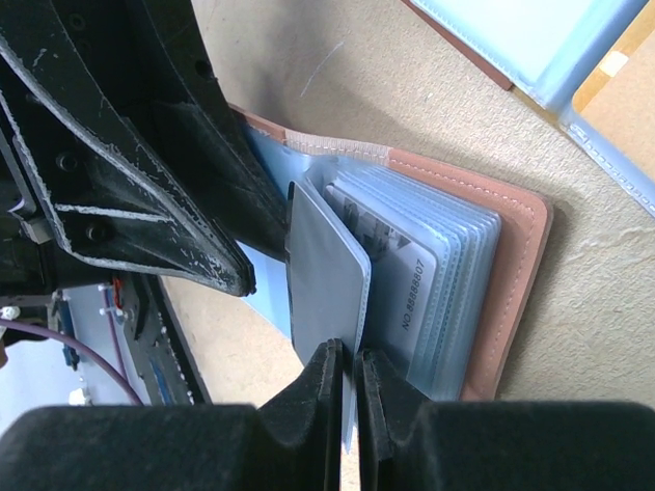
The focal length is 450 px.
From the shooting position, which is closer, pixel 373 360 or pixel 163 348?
pixel 373 360

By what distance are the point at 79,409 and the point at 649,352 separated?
11.9 centimetres

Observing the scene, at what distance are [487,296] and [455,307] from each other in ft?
0.045

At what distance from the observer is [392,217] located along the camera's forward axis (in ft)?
0.420

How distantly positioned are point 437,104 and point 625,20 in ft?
0.207

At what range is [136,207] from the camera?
0.551ft

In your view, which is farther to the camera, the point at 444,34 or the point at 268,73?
the point at 268,73

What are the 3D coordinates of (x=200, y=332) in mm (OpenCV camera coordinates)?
(-98, 68, 359)

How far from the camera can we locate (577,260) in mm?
115

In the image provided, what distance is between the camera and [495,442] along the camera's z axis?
0.031 m

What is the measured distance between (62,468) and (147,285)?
1.461 feet

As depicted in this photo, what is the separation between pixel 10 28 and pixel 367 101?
0.115 metres

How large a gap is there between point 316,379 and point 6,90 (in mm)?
139

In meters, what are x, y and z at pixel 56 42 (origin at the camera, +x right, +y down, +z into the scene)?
(-0.085, -0.064, 0.147)

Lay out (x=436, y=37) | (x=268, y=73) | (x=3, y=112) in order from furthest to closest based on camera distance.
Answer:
1. (x=268, y=73)
2. (x=3, y=112)
3. (x=436, y=37)

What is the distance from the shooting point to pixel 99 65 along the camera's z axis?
16.2 centimetres

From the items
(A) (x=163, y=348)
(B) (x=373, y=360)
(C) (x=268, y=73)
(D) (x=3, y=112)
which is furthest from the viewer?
(A) (x=163, y=348)

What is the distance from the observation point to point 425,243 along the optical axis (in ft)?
0.385

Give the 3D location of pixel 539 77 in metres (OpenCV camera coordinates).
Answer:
(0.052, -0.041, 0.106)

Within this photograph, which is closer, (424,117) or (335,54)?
(424,117)

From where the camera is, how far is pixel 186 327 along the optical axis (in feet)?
1.260

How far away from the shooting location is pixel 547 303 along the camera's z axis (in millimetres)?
123

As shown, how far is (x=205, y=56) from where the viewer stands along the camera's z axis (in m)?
0.179
